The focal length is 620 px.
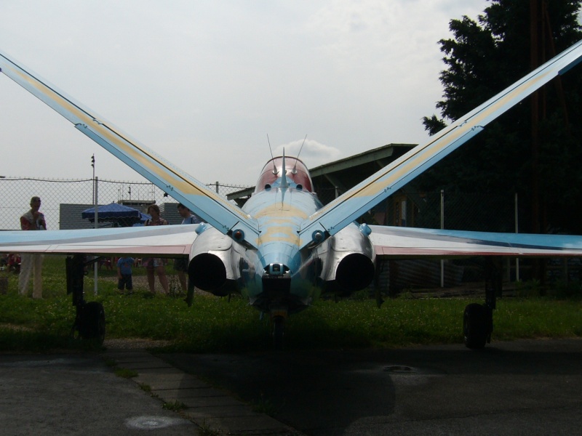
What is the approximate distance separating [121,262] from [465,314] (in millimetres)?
7996

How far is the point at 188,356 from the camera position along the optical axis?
7539mm

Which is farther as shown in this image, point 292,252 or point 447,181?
point 447,181

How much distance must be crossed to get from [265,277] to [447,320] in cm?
610

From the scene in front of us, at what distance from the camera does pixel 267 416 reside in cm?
482

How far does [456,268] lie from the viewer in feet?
52.7

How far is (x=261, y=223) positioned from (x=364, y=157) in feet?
44.8

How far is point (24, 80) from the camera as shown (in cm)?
618

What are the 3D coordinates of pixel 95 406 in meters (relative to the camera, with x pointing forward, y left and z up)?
(5.05, 1.59, -1.54)

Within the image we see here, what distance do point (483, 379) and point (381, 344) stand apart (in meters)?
2.25

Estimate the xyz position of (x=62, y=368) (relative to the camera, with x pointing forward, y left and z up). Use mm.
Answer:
(6641, 2449, -1608)

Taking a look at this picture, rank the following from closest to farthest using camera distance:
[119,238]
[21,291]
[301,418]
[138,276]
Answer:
[301,418] < [119,238] < [21,291] < [138,276]

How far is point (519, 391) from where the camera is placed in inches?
232

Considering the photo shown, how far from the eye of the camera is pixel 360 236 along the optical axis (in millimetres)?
6621

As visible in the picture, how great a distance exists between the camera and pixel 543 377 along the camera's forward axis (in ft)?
21.5

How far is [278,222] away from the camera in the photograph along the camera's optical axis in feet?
17.7

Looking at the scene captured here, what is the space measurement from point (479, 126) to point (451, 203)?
407 inches

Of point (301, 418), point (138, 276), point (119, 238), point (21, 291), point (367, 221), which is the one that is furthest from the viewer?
point (138, 276)

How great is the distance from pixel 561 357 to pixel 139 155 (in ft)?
19.1

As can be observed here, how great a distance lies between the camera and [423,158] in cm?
545

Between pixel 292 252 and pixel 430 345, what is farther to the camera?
pixel 430 345

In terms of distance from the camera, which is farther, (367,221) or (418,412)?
(367,221)

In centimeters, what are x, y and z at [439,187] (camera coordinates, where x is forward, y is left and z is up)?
(1711, -410, 83)
